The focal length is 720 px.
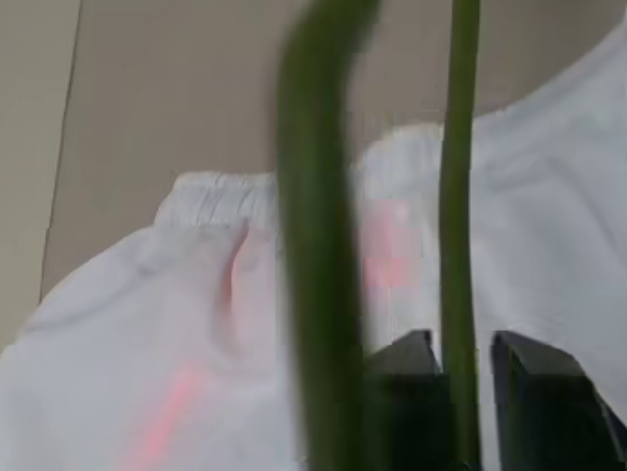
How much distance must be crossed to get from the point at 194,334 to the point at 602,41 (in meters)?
0.169

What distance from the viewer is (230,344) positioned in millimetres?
233

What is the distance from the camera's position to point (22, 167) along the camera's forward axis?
39.8 cm

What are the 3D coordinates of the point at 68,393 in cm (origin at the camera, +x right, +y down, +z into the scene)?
(-8.2, 5.4, 24.5)

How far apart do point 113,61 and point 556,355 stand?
0.364 metres

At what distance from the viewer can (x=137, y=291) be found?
0.245 m

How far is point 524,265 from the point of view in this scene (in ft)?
0.654

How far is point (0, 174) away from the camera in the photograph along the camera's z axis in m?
0.407

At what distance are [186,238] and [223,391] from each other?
2.46 inches

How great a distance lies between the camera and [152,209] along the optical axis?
32.4 centimetres

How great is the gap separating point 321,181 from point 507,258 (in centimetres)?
12.9

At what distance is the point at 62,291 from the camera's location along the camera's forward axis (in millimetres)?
268

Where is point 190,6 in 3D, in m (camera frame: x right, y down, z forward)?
(-0.063, -0.118, 0.396)

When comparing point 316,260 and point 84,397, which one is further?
point 84,397

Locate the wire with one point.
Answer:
(462,99)

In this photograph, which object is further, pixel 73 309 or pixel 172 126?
pixel 172 126

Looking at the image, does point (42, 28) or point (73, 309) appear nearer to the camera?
point (73, 309)

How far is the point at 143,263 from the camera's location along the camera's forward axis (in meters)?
0.262
